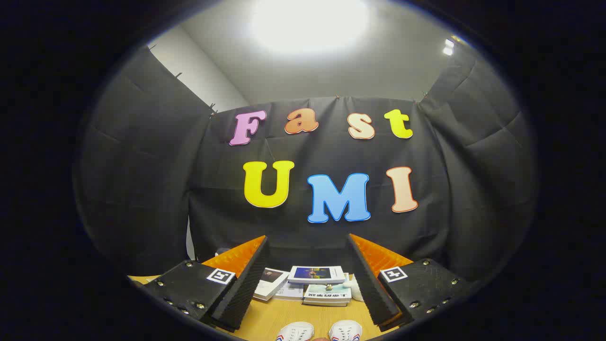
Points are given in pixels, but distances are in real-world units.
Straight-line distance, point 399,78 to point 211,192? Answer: Approx. 279.1 centimetres.
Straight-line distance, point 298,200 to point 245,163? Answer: Approx. 47.2 centimetres.
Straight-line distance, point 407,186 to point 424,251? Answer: Approx. 48.2 centimetres.
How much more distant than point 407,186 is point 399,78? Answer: Approx. 74.9 centimetres.
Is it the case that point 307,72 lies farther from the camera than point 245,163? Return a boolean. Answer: True
